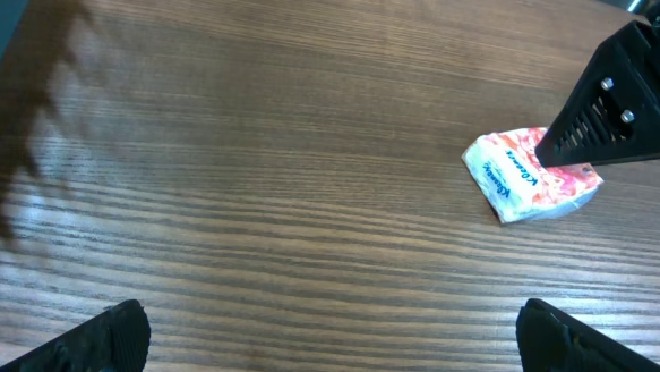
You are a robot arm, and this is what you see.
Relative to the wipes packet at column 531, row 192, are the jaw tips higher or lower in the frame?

The jaw tips are lower in the frame.

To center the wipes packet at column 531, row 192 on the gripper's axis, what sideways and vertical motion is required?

The in-plane displacement from the gripper axis to the wipes packet at column 531, row 192 amounts to 117 mm right and 26 mm down.

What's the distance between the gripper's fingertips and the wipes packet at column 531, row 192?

The fingertips are 174 mm from the wipes packet at column 531, row 192.

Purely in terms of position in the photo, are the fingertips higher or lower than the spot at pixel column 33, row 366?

In the photo, the fingertips appear higher than the spot at pixel column 33, row 366.

